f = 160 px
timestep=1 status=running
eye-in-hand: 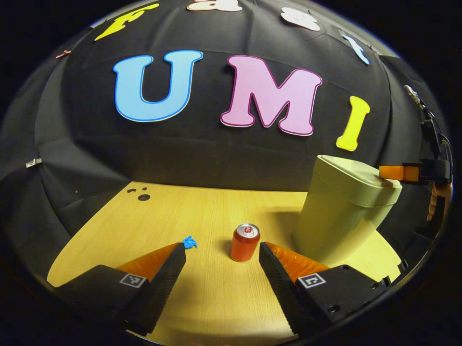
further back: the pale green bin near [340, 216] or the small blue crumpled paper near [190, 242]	the small blue crumpled paper
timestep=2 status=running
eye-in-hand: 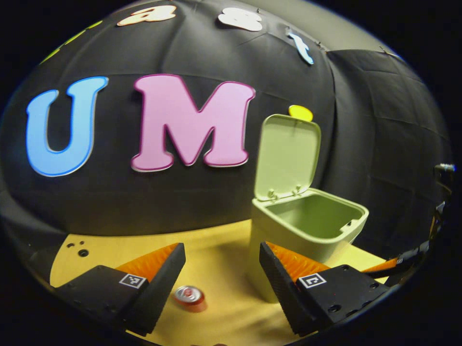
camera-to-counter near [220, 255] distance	44.7cm
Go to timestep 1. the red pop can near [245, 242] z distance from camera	29.9cm
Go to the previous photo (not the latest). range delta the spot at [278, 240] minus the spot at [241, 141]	-13.6cm
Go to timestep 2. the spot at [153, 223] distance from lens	47.4cm
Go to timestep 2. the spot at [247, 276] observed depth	35.3cm
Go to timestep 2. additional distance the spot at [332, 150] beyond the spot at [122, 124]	40.8cm
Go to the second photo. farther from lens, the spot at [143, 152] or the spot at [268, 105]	the spot at [268, 105]
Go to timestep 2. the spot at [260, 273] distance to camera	28.3cm
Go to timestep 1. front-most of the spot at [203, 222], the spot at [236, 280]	the spot at [236, 280]
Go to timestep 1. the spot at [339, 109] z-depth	46.8cm
